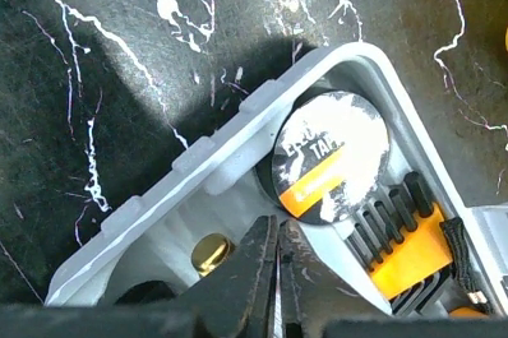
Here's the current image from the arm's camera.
axial distance tip to the tool kit (centimeters): 1.9
the tool kit side relative to gripper (left/right): right
